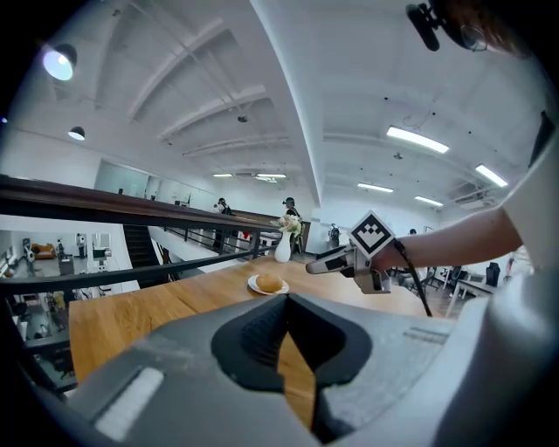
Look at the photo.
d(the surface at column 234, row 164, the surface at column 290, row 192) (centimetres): 270
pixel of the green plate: Not in view.
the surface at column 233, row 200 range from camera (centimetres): 585
